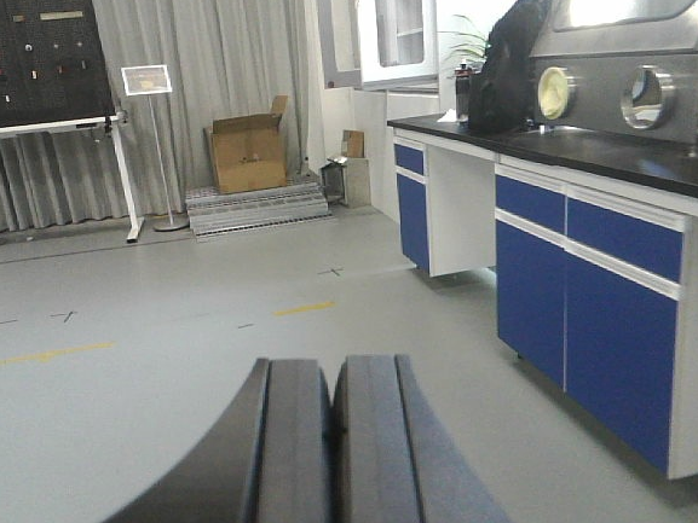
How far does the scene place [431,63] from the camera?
286.5 cm

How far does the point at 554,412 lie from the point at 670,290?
65.1cm

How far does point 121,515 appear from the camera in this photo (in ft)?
0.26

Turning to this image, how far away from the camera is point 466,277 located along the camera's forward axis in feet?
9.45

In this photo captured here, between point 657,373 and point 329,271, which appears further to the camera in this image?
point 329,271

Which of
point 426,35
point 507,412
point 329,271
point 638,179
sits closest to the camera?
point 638,179

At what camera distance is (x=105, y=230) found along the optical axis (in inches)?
174.70

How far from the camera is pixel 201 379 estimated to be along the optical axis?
2121 millimetres

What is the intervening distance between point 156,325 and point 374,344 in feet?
3.29

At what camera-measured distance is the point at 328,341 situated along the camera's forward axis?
7.665 feet

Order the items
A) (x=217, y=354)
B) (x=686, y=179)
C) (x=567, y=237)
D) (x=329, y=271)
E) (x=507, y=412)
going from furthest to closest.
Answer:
(x=329, y=271), (x=217, y=354), (x=507, y=412), (x=567, y=237), (x=686, y=179)

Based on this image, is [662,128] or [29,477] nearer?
[662,128]

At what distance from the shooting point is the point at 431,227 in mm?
2609

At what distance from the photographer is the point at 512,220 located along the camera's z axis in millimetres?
1853

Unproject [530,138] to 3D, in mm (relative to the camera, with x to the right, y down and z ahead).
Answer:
(548, -374, 1818)

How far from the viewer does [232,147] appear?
4181 mm

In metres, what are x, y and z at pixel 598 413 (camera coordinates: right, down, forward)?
(0.646, 0.395, 1.591)

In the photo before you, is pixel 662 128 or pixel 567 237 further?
pixel 567 237

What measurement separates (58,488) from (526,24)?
191.9 centimetres

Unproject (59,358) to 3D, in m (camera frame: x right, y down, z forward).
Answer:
(-1.162, 0.389, 2.390)

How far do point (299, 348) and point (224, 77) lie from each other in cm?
302.2

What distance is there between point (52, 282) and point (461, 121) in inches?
95.18

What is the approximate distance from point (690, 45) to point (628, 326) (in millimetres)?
628
